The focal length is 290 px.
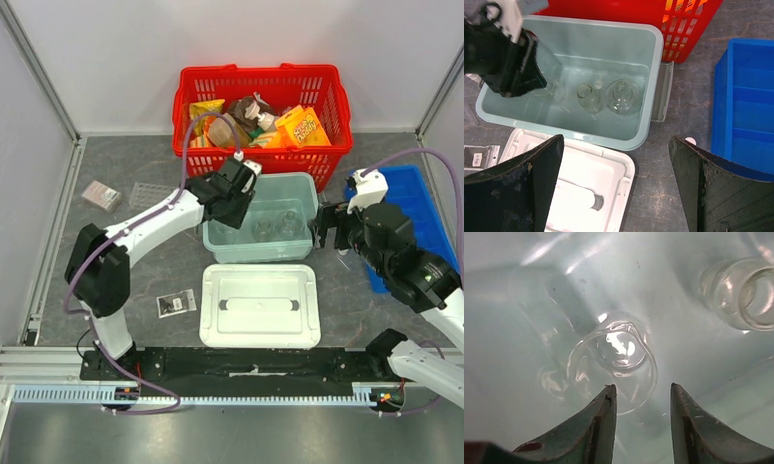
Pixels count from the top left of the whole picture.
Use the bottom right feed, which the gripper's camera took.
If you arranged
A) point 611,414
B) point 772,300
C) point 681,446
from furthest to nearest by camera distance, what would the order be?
point 772,300 > point 611,414 > point 681,446

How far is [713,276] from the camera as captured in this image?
0.224m

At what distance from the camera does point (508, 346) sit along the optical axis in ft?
0.572

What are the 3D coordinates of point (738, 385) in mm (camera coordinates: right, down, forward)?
(104, 32, 242)

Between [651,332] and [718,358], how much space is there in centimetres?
6.2

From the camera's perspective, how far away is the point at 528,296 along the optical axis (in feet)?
0.701

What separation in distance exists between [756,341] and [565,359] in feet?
0.511

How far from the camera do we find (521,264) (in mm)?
195

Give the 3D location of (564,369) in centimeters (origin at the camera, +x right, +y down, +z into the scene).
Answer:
(-3.9, 1.6, 21.4)

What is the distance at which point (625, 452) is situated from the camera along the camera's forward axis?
0.225 m

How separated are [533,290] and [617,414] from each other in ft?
0.388

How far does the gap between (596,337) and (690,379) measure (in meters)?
0.089

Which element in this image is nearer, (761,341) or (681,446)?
(681,446)

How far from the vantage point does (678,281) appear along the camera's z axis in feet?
0.748

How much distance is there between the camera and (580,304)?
9.53 inches

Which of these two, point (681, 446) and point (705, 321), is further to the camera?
point (705, 321)

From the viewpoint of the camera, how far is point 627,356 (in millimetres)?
250

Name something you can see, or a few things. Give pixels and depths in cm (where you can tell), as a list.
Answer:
- clear flask [616, 354]
- pale green tub [479, 243]: 14.0 cm
